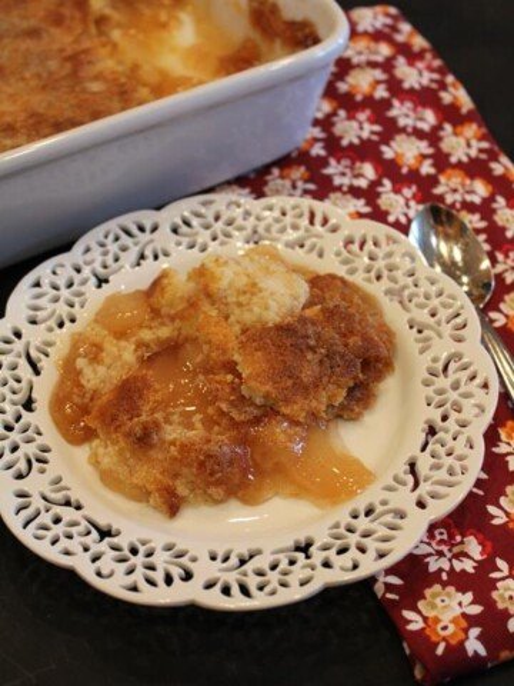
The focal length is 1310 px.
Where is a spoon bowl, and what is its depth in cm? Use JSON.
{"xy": [453, 250], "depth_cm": 60.6}
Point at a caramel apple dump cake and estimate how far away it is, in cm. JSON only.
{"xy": [224, 383], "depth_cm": 51.5}
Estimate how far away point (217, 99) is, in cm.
57.6
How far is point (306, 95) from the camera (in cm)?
61.4
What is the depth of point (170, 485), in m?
0.495
